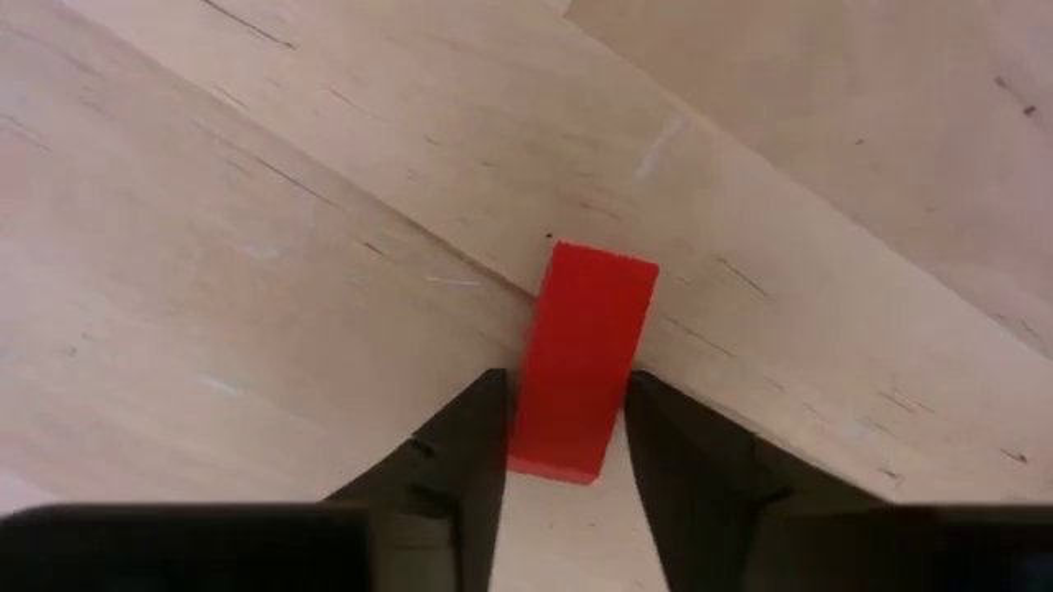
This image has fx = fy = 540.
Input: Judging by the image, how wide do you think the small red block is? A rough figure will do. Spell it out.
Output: Two centimetres.
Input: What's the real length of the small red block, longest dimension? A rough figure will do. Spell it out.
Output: Five centimetres.
